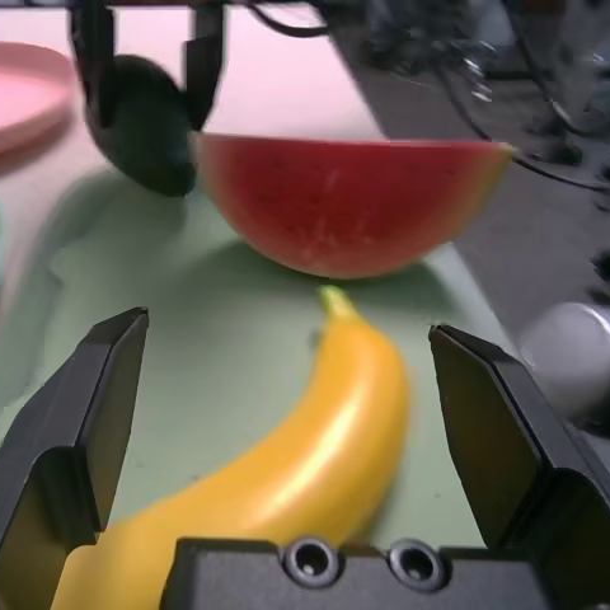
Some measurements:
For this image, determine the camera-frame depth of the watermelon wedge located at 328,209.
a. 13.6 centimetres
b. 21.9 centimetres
b.
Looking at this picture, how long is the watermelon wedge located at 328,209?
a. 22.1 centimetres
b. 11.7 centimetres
b.
